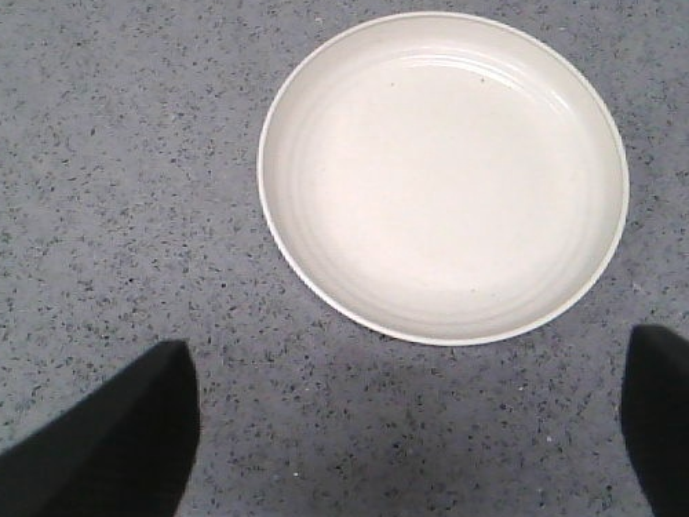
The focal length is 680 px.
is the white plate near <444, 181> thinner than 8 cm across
no
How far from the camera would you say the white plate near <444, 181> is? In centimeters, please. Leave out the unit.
37.7
